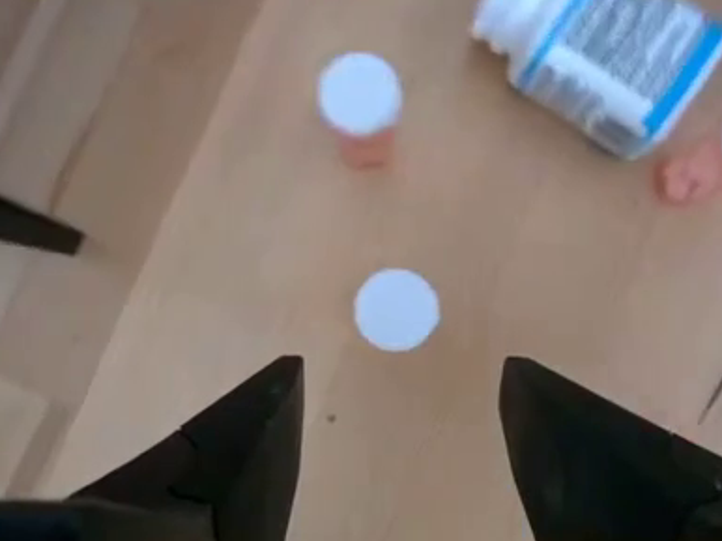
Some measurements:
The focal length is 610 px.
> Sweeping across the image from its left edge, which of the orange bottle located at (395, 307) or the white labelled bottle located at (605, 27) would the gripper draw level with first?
the orange bottle
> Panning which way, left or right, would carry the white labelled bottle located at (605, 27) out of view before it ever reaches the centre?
left
